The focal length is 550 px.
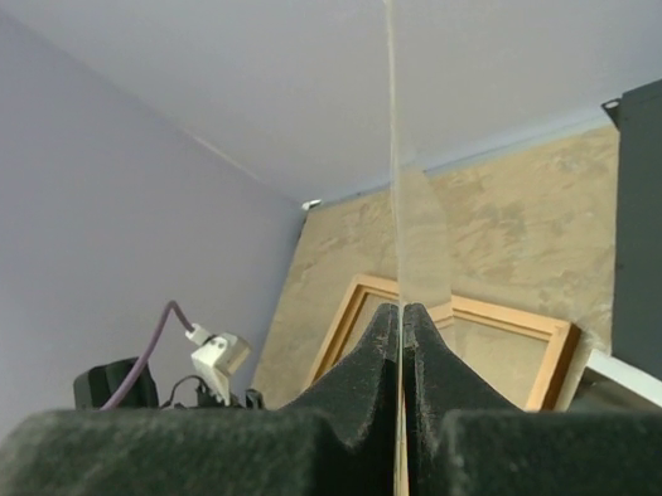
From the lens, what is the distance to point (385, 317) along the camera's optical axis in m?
0.128

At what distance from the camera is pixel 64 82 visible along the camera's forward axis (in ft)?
2.613

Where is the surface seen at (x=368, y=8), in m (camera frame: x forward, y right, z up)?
(0.545, 0.039, 0.237)

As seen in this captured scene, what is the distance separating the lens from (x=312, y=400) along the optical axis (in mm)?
83

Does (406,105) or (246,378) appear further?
(246,378)

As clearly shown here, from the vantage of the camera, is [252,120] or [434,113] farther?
[252,120]

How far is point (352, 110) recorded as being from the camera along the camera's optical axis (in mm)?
698

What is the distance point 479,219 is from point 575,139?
139 mm

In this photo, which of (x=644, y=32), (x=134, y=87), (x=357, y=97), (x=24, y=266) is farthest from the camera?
(x=134, y=87)

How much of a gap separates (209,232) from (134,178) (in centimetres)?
13.5

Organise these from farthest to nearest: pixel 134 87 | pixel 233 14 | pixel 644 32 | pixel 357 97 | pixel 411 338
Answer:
1. pixel 134 87
2. pixel 357 97
3. pixel 233 14
4. pixel 644 32
5. pixel 411 338

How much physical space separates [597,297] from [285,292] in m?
0.523

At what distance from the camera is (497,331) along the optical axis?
21.14 inches

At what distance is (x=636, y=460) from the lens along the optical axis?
30 millimetres

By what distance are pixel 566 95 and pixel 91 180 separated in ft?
2.057

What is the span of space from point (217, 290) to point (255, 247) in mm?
100

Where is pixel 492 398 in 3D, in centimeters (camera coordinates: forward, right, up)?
(8.1, 2.5, -2.3)

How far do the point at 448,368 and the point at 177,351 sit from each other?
0.793m

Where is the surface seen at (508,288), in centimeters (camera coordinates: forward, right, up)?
(55.0, 18.5, -4.3)

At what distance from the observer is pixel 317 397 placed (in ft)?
0.277

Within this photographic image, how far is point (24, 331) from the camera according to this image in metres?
0.727

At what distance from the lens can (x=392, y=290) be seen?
67.5 cm

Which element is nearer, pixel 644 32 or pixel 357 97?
pixel 644 32
